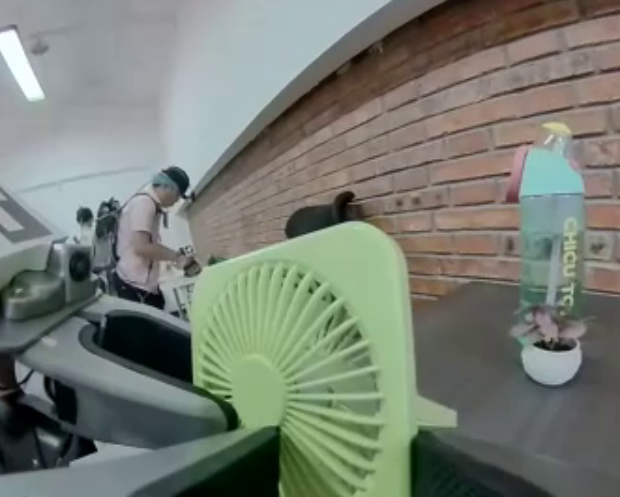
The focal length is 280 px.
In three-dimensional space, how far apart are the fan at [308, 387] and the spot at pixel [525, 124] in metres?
0.66 m

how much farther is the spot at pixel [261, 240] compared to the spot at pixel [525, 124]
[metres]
1.26 m

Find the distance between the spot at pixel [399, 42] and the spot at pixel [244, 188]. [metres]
1.30 m

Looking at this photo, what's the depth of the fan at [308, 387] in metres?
0.09 m

